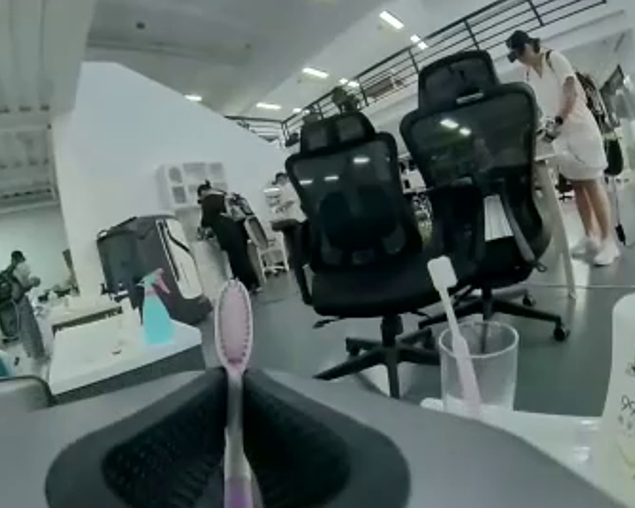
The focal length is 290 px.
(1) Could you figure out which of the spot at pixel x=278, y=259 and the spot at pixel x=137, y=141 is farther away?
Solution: the spot at pixel x=278, y=259
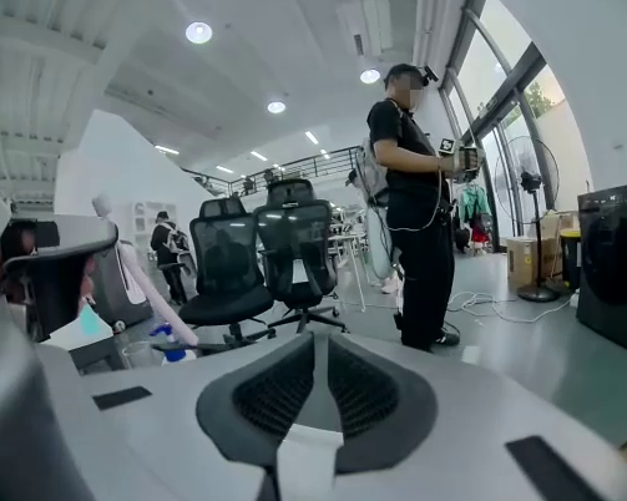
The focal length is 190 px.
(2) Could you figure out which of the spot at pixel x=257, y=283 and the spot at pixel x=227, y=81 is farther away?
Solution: the spot at pixel x=227, y=81
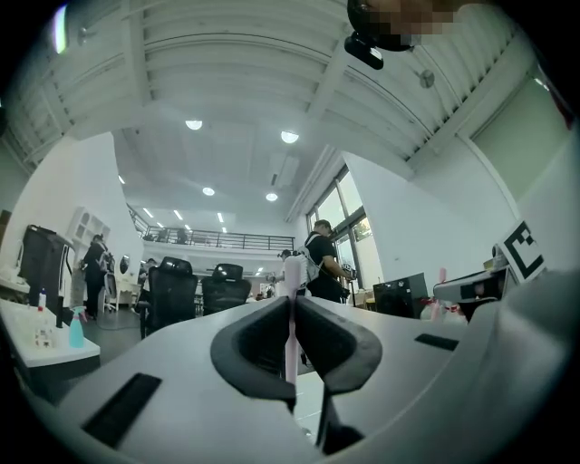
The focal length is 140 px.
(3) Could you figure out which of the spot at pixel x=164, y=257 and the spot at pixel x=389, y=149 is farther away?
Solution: the spot at pixel x=389, y=149
